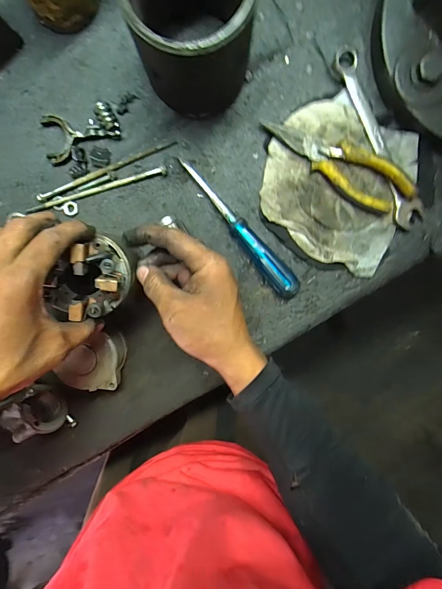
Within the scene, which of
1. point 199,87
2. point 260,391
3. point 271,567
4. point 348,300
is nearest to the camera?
point 260,391

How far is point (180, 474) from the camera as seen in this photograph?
0.43 metres

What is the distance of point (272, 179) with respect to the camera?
392 millimetres

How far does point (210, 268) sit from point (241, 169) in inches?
6.79

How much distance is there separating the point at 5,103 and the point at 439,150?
0.49 meters

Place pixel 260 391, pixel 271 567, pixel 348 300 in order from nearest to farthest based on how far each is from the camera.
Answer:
pixel 260 391 → pixel 271 567 → pixel 348 300

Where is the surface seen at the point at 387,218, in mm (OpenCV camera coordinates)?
(188, -85, 391)

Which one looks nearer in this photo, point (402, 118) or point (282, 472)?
point (282, 472)

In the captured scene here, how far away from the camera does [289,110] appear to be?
39.0cm

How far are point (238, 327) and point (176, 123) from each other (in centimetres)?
25.6

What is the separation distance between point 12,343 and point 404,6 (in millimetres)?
474

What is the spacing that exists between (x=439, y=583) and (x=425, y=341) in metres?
1.30

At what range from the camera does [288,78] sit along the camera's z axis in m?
0.39

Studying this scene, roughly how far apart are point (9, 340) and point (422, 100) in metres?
0.44

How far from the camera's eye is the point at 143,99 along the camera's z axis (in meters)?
0.39

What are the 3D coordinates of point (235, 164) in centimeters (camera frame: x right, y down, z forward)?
(1.7, -15.0, 39.9)

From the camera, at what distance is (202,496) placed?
380mm

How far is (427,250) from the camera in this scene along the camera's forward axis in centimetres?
40.7

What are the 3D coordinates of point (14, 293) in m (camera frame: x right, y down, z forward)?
(-0.140, -0.001, 0.235)

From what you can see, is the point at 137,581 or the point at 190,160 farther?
the point at 190,160

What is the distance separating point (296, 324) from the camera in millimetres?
418

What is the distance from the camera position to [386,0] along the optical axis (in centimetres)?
35.2

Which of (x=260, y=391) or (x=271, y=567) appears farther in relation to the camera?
(x=271, y=567)
